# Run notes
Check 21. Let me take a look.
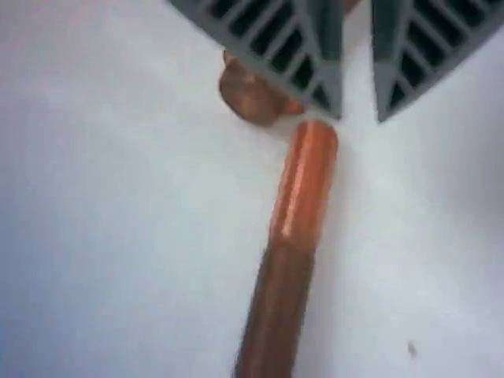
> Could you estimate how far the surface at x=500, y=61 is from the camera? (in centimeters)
Around 14.1 cm.
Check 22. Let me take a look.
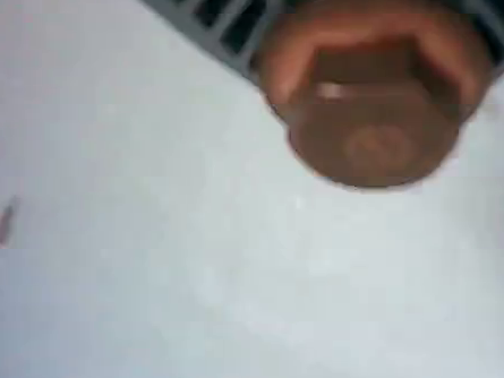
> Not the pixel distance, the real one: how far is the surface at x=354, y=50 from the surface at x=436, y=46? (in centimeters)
0.9 cm
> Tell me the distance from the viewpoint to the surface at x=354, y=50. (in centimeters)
About 6.2 cm from the camera.
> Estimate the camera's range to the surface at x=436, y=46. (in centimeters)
Approximately 6.2 cm.
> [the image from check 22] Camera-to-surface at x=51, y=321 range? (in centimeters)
Roughly 19.4 cm.
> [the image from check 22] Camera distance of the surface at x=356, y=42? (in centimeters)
6.2 cm or so.
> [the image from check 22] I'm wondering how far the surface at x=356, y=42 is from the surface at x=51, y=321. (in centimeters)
It comes to 17.3 cm.
